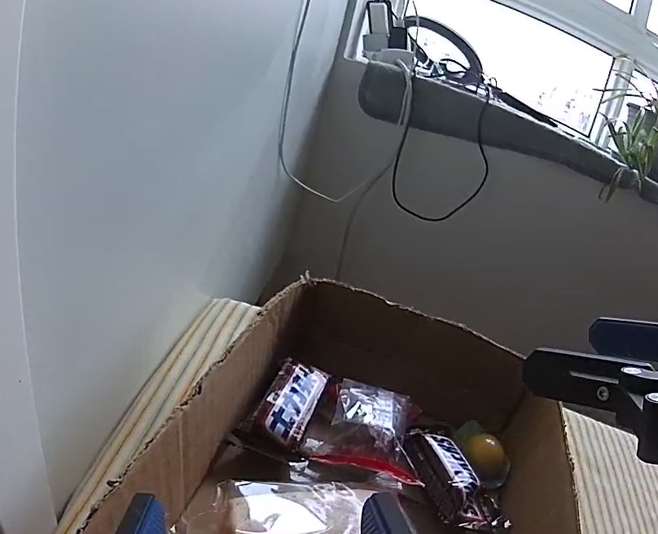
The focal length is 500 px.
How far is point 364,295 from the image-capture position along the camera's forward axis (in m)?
0.303

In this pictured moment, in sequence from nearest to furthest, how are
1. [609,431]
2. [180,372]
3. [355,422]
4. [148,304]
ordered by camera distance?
[355,422] < [148,304] < [180,372] < [609,431]

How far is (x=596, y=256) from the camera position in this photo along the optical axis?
68.9cm

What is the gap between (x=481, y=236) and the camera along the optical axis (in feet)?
2.331

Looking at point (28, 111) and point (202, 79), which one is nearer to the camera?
point (28, 111)

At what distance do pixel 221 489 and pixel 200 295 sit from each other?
20.2cm

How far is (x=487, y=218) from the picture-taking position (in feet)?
2.302

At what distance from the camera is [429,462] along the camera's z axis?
0.245 metres

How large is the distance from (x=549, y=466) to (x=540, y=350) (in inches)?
3.55

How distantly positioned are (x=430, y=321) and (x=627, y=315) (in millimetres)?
588

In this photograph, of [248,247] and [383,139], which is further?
[383,139]

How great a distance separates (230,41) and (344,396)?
0.203 m

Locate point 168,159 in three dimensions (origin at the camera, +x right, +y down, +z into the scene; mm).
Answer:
(-75, -54, 232)

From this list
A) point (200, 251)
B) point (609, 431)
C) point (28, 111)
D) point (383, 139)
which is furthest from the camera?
point (383, 139)

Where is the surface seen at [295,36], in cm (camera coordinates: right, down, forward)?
(-2.3, -20.4, 40.7)

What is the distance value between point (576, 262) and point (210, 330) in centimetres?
58.4

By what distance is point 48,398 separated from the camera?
0.542ft

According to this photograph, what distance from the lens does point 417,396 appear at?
308 mm

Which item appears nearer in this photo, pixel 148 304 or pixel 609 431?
pixel 148 304

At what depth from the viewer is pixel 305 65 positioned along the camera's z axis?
19.14 inches

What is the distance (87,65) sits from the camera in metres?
0.138

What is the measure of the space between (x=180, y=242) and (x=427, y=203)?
48.5 centimetres

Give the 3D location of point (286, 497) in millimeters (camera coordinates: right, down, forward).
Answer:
(-16, 89, 180)
